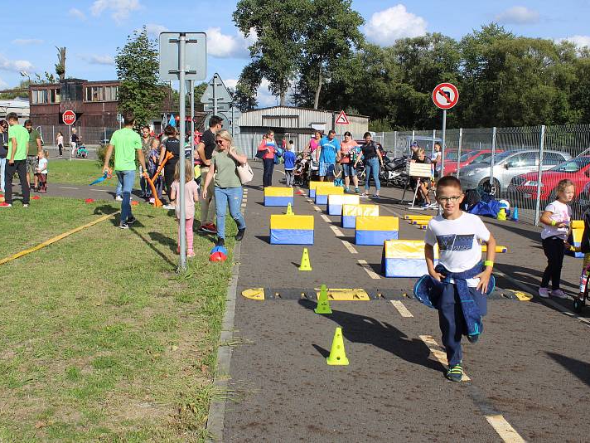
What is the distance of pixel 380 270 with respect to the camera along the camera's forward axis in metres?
9.75

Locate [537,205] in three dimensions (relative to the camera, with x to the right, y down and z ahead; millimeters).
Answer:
(5787, -386, 16217)

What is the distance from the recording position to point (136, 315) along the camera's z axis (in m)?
6.89

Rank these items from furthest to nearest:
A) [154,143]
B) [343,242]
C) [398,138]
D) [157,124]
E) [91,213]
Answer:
1. [157,124]
2. [398,138]
3. [154,143]
4. [91,213]
5. [343,242]

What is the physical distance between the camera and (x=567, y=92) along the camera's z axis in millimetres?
69577

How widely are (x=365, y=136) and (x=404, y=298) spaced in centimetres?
1436

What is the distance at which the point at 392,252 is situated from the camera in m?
9.36

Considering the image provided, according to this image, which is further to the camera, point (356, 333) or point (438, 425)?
point (356, 333)

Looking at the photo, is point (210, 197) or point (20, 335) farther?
point (210, 197)

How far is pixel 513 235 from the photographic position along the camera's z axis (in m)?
14.2

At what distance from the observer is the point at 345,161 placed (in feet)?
73.7

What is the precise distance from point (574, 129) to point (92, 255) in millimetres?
10987

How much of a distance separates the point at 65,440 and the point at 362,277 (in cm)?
578

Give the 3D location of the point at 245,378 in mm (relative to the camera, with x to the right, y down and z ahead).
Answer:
(-382, 1218, 5289)

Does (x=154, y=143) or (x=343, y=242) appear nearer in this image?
(x=343, y=242)

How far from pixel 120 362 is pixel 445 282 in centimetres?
267

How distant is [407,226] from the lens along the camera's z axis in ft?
48.5

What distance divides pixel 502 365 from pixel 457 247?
1.21 metres

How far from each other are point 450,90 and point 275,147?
31.1 feet

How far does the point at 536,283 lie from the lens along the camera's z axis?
936 centimetres

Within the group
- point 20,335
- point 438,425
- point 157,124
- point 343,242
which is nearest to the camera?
point 438,425

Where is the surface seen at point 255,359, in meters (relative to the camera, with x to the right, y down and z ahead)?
(-0.33, 1.16, 5.75)

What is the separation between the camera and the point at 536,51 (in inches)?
2826
